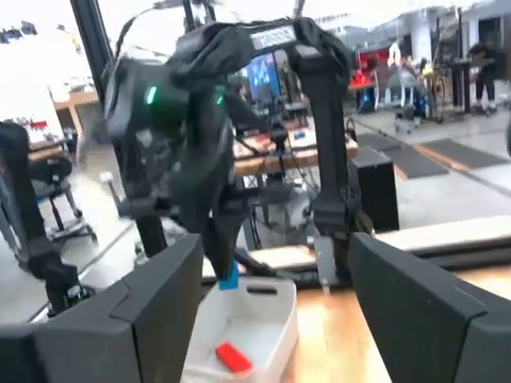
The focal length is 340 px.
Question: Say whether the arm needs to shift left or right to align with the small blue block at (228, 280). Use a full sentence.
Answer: Aligning the TCP with the small blue block at (228, 280) requires a shift to the left.

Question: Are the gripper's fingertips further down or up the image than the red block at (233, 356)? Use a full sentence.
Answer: In the image, the gripper's fingertips appear further up.

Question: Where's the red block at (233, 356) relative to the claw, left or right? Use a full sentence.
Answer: To reach the red block at (233, 356), the hand has to go left.

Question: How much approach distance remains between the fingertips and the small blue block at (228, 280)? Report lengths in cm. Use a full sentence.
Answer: Projected onto the approach axis, the distance from the fingertips to the small blue block at (228, 280) comes to 26.4 cm.

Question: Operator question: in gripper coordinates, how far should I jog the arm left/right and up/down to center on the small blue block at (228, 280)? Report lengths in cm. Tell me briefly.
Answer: You'd move 3.8 cm left and 20.2 cm down.

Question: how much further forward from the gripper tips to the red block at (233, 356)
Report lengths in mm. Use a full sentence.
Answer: The gripper's remaining advance to be level with the red block at (233, 356) is 280 mm.

